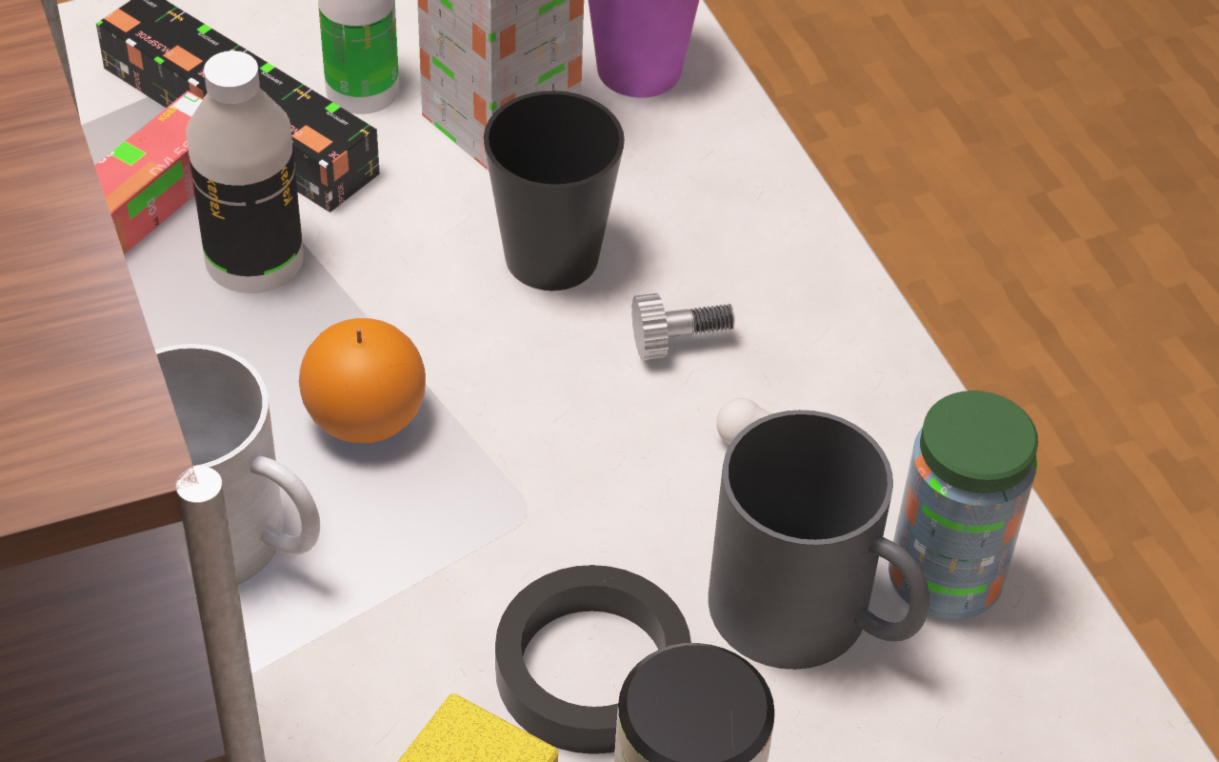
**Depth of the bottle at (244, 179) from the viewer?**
Roughly 130 centimetres from the viewpoint.

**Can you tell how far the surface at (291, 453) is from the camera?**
The camera is 130 centimetres from the surface at (291, 453).

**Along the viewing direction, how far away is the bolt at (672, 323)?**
About 134 centimetres.

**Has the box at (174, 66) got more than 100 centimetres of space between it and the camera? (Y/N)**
Y

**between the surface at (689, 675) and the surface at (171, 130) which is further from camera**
The surface at (171, 130) is further away.

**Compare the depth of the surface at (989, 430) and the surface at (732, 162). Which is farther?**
The surface at (732, 162) is farther.

